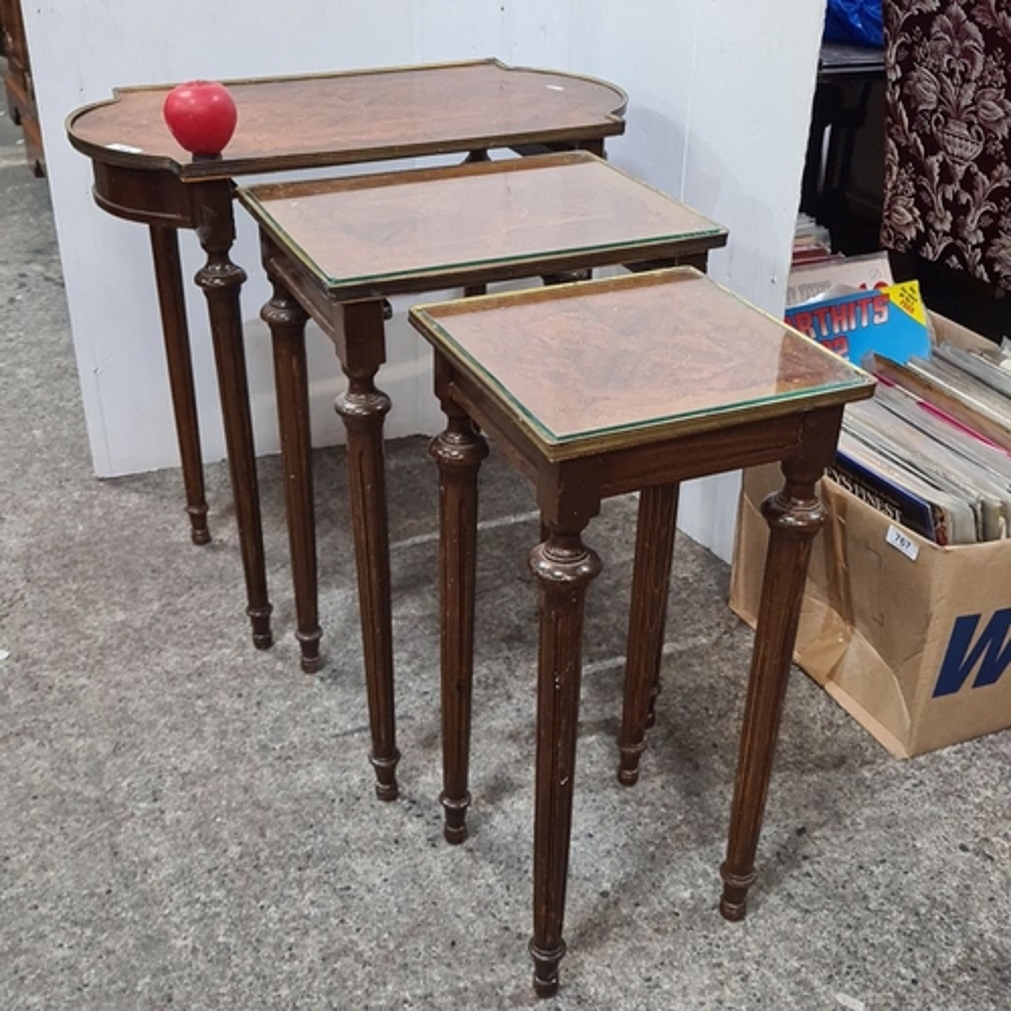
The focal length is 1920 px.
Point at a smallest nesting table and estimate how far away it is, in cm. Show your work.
Pixel: (599, 443)
Opposite edges: (544, 995), (648, 273)
Size in the image = sqrt((648 - 544)^2 + (995 - 273)^2) = 729 px
Real size: about 57.0 cm
Distance from the camera = focal length * real size / size in the image = 1920 * 57.0 / 729 = 150.1 cm
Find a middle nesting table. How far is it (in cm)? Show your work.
Pixel: (421, 255)
Opposite edges: (306, 668), (518, 158)
Size in the image = sqrt((518 - 306)^2 + (668 - 158)^2) = 552 px
Real size: about 48.5 cm
Distance from the camera = focal length * real size / size in the image = 1920 * 48.5 / 552 = 168.7 cm
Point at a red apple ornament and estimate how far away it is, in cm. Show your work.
Pixel: (201, 116)
Opposite edges: (182, 83), (219, 152)
Size in the image = sqrt((219 - 182)^2 + (152 - 83)^2) = 78 px
Real size: about 7.0 cm
Distance from the camera = focal length * real size / size in the image = 1920 * 7.0 / 78 = 172.3 cm
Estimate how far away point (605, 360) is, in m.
1.495
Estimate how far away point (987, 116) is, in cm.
246.8
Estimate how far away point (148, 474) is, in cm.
244.5
